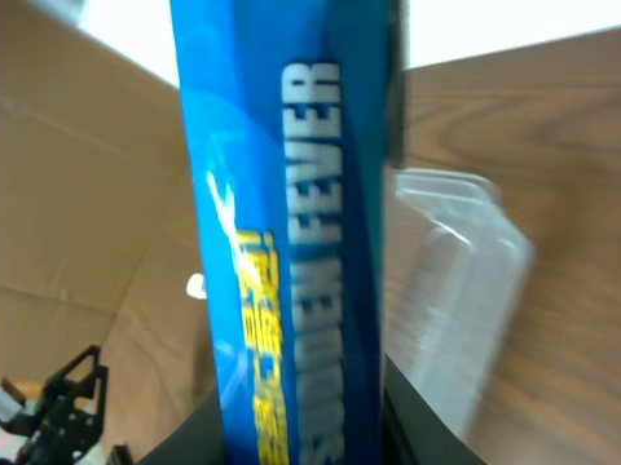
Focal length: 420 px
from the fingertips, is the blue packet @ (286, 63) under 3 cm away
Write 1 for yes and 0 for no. 0
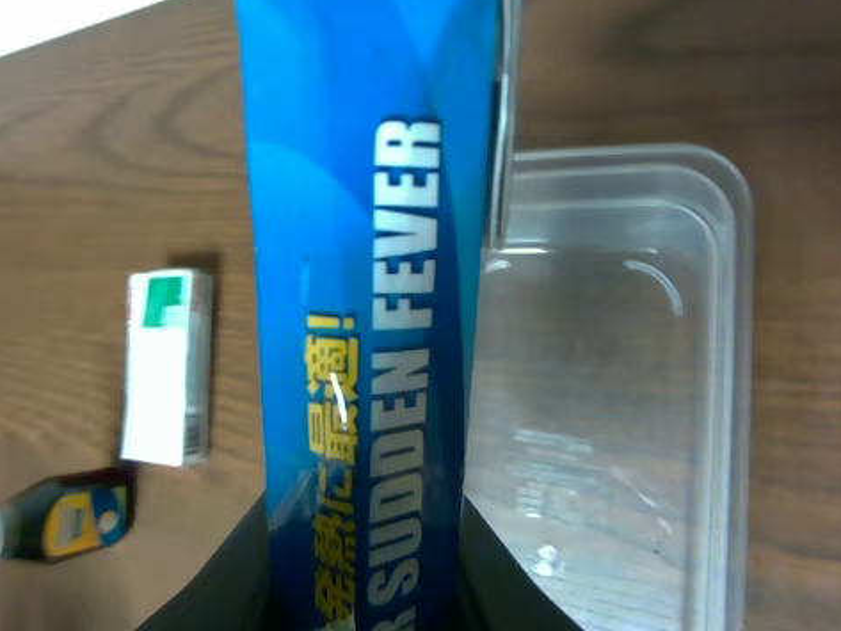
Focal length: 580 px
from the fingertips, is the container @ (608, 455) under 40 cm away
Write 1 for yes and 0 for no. 1
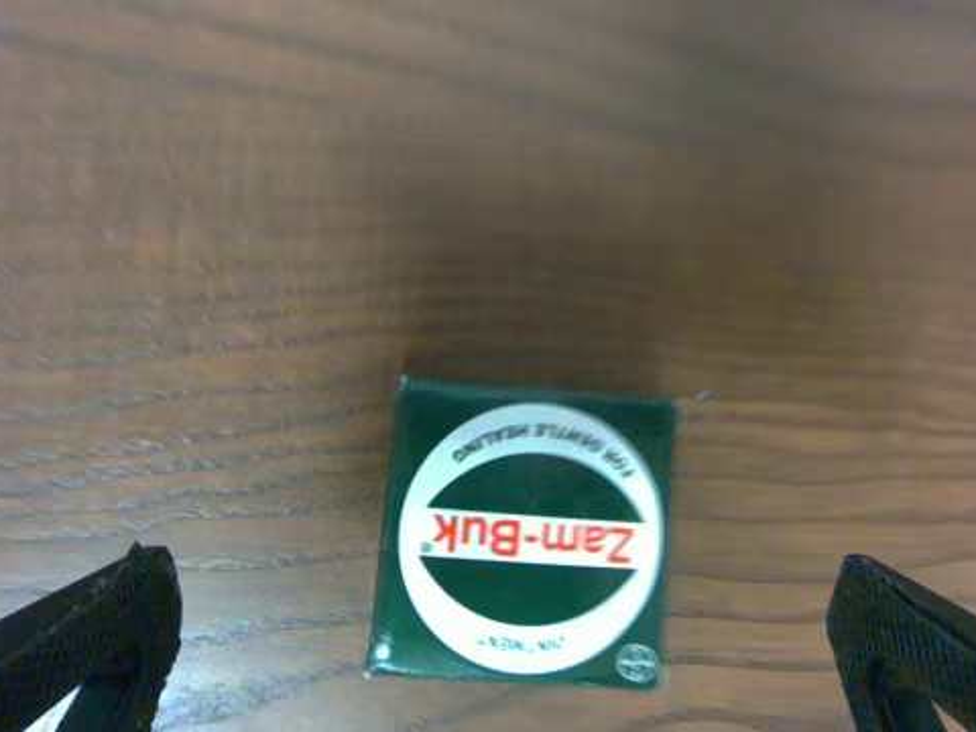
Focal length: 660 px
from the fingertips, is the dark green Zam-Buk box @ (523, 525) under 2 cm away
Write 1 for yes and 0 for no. 0
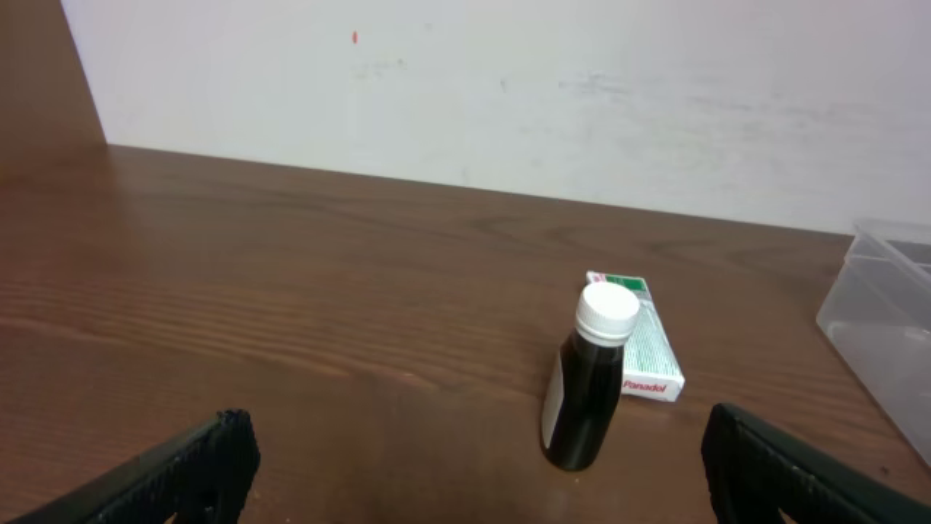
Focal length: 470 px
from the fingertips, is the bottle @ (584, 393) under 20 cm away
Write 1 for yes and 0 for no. 1
